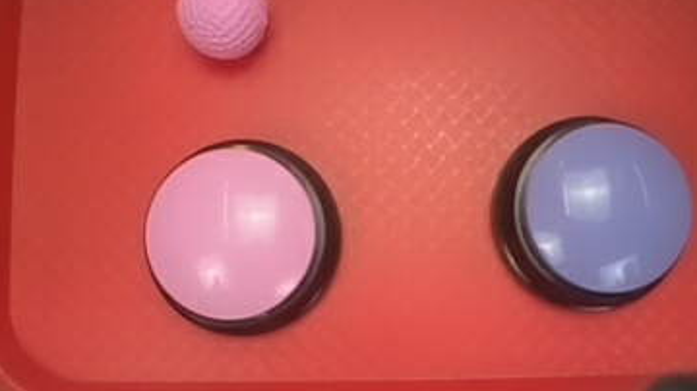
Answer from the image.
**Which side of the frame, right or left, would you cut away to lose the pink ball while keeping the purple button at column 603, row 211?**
Left

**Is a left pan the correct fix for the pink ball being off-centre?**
Yes

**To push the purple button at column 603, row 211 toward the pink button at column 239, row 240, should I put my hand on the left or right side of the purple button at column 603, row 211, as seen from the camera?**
Right

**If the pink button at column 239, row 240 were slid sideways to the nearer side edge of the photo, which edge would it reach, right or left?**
Left

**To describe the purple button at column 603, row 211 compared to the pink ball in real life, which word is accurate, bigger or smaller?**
Bigger

